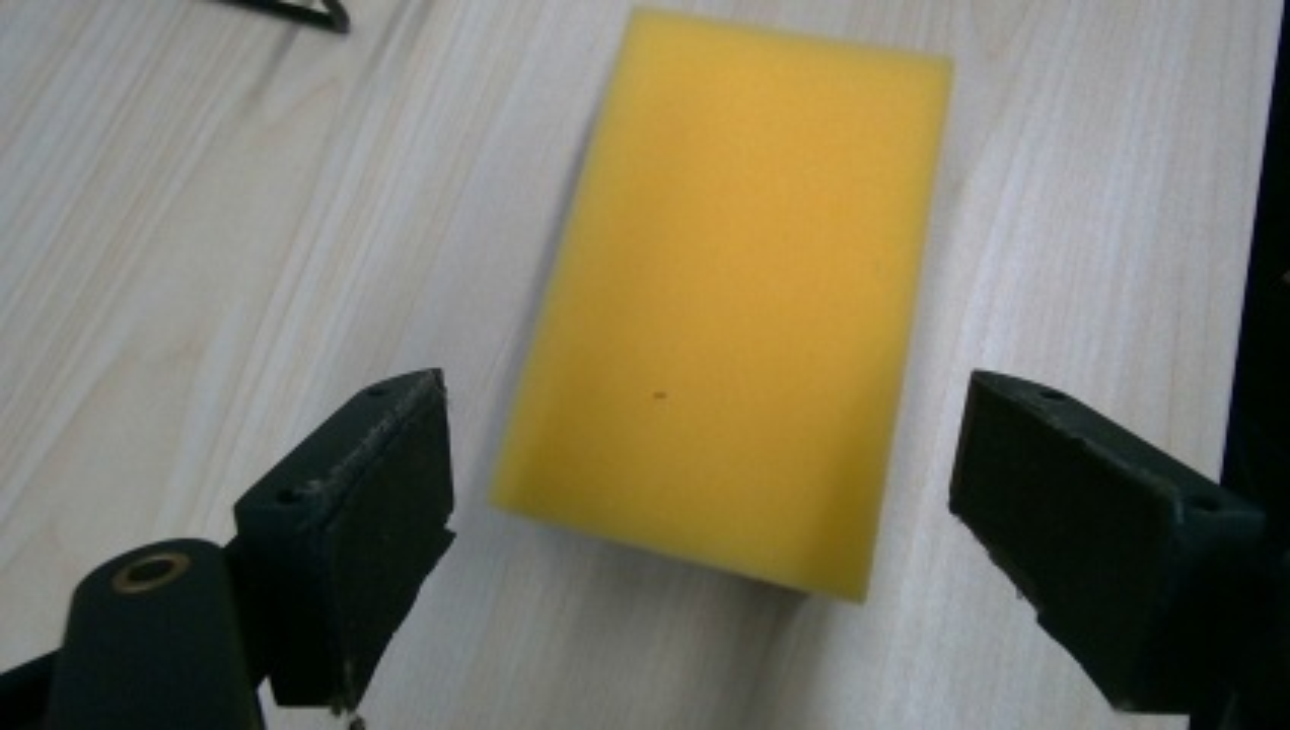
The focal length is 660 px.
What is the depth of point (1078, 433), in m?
0.075
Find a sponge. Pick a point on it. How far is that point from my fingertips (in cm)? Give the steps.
Where the fingertips would meet: at (701, 409), depth: about 11.4 cm
Sponge: at (731, 287), depth: about 12.4 cm
Forward = object depth - fingertip depth = 12.4 - 11.4 = 1.0 cm
Right of the fingertips: about 0.7 cm
Down from the fingertips: about -2.2 cm
Total distance = sqrt(forward^2 + right^2 + down^2) = sqrt(1.0^2 + 0.7^2 + (-2.2)^2) = 2.5 cm
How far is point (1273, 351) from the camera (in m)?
0.150
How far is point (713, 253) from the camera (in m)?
0.126
